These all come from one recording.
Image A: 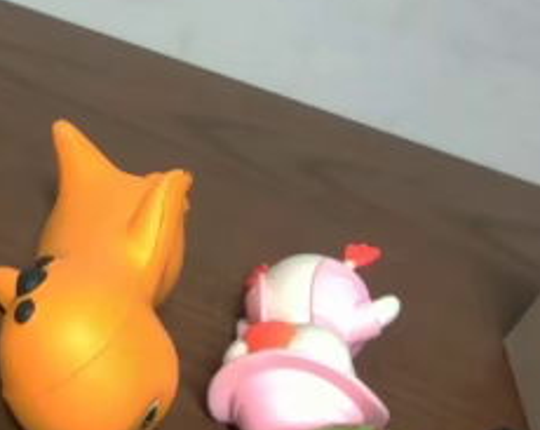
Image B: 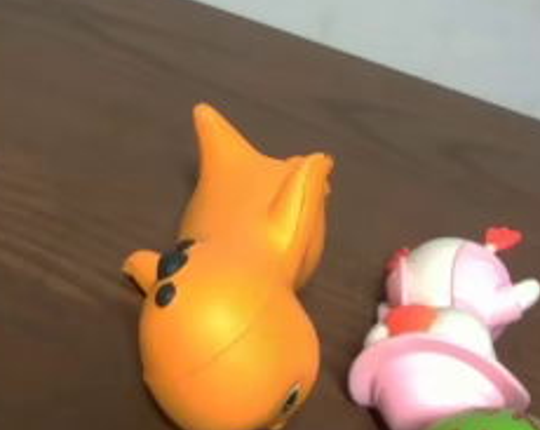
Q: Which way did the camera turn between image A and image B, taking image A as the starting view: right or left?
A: left
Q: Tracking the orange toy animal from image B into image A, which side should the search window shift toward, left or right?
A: left
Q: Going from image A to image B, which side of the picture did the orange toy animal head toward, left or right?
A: right
